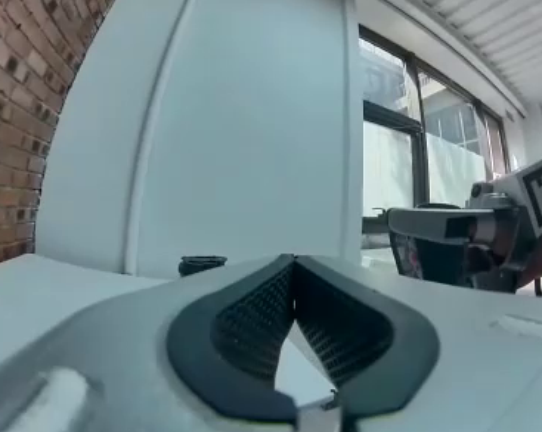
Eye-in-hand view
Quick one: pixel (203, 62) nearer the lens than pixel (307, 61)? (Y/N) -> Y
How much distance separates the camera from pixel (210, 145)? Reply in plain English. -> Roughly 85.1cm.
What is the depth value of pixel (321, 49)? Reply in plain English. -> 96.9cm from the camera.
